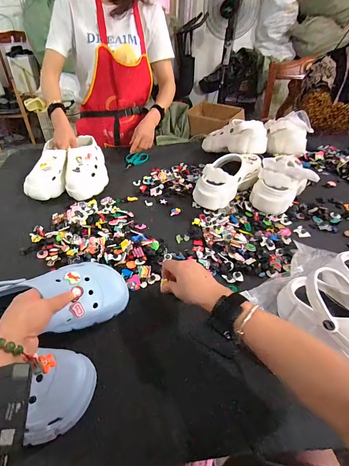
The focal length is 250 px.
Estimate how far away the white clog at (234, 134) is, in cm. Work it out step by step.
Edge pixels: (203, 139), (267, 143)
True span ~ 21.7 cm
Apparent span = sqrt((267 - 203)**2 + (143 - 139)**2) = 64 px
Depth = focal length * true span / apparent span = 250 * 21.7 / 64 = 84.8 cm
